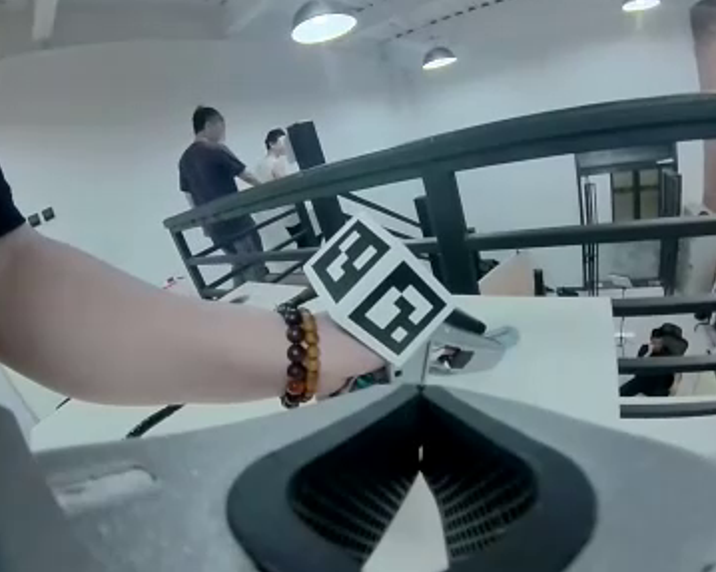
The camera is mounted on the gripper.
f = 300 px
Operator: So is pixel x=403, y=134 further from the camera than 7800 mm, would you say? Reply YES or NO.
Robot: NO.
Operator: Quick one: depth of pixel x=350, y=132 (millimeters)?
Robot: It's about 4270 mm away.
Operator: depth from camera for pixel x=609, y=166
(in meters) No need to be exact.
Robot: Roughly 4.40 m from the viewpoint.
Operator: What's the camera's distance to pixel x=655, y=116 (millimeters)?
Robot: The depth is 278 mm.
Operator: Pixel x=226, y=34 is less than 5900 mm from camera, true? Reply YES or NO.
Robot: YES.
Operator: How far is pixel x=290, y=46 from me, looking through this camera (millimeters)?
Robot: Roughly 3238 mm from the viewpoint.
